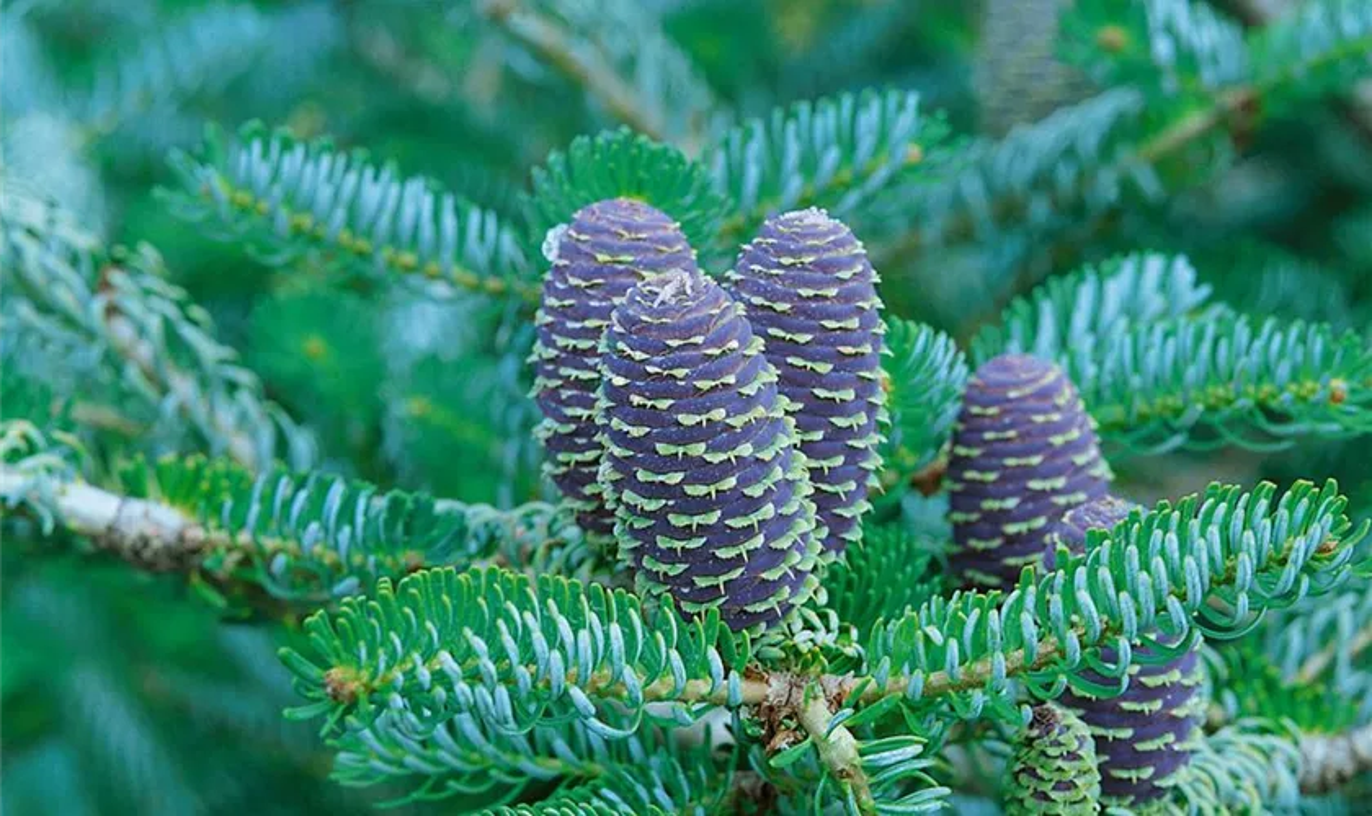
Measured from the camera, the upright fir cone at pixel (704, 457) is 327mm away.
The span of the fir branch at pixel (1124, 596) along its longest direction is 82mm.
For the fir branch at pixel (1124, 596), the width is 21mm.
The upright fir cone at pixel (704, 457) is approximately 32mm in width.
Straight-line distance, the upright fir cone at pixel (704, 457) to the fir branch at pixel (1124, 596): 69mm.
